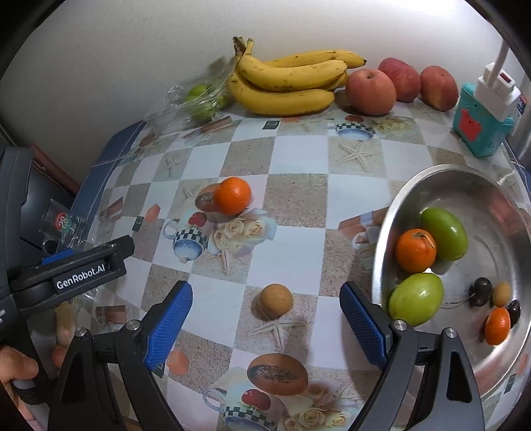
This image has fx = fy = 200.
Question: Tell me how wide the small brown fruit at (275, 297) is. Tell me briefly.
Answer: Somewhere near 2.7 centimetres.

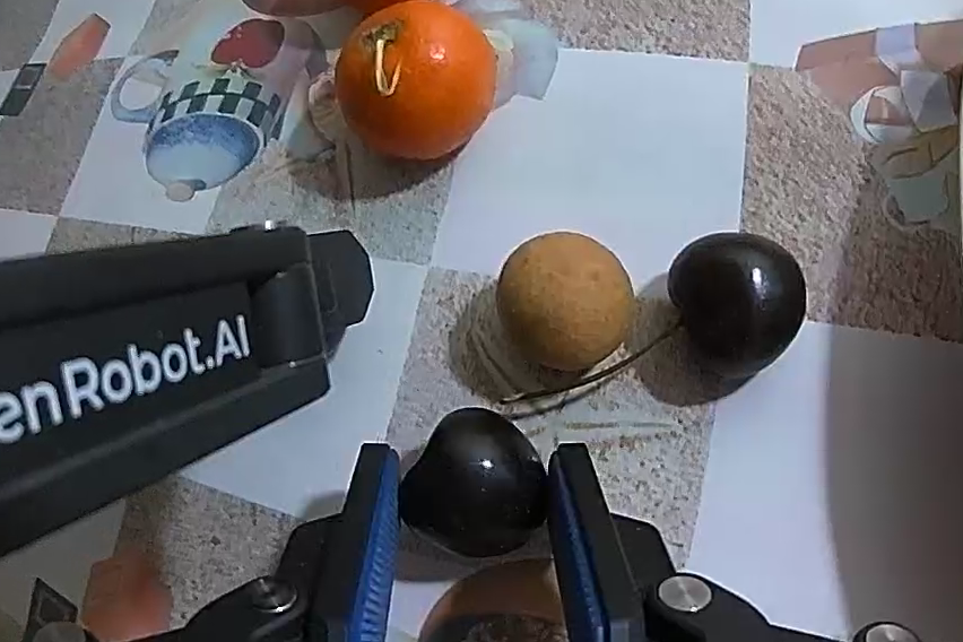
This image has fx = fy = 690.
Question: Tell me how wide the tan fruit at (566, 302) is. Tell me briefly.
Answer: Somewhere near 2.5 centimetres.

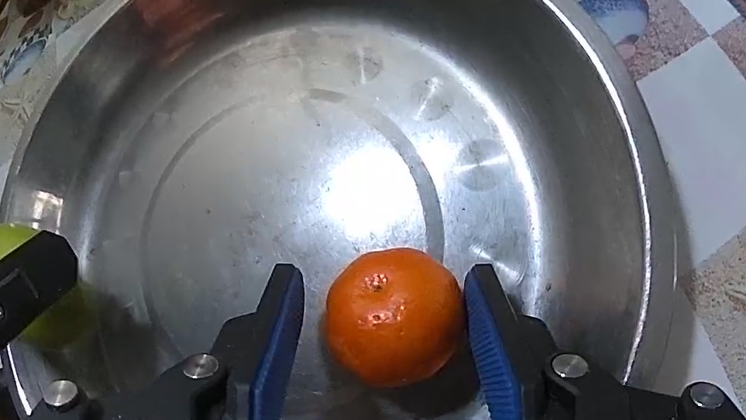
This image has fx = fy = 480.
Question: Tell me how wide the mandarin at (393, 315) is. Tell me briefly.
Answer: Somewhere near 3.6 centimetres.

